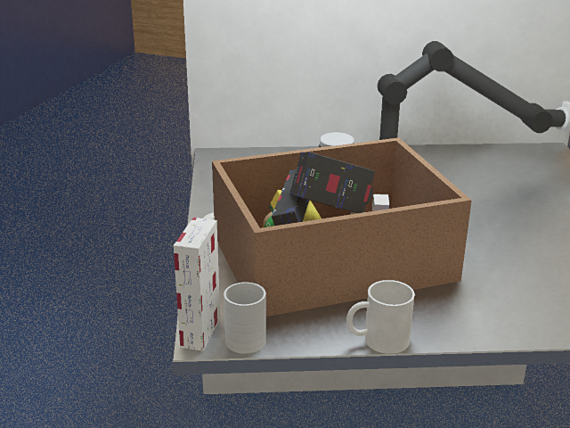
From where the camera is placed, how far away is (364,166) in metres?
1.668

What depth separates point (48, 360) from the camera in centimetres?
256.1

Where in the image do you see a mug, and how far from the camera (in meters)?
(386, 318), 1.280 meters

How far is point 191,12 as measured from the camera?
1.888m

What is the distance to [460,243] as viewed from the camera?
1463 mm

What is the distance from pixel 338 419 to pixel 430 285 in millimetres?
971

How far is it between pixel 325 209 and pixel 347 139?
0.556 feet

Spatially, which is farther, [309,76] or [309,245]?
[309,76]

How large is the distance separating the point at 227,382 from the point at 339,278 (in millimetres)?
1102

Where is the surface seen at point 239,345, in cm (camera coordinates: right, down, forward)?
(-7.4, 21.3, 130.2)

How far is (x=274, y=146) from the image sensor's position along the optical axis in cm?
206.0

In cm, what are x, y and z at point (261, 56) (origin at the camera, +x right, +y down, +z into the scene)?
(-5.7, -38.0, 194.7)

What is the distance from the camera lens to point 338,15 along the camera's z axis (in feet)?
6.270

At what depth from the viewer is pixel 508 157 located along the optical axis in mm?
2013

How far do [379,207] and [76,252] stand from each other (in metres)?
1.906

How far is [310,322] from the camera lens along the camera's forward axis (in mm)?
1386

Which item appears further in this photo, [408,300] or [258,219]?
[258,219]

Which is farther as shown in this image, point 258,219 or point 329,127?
point 329,127
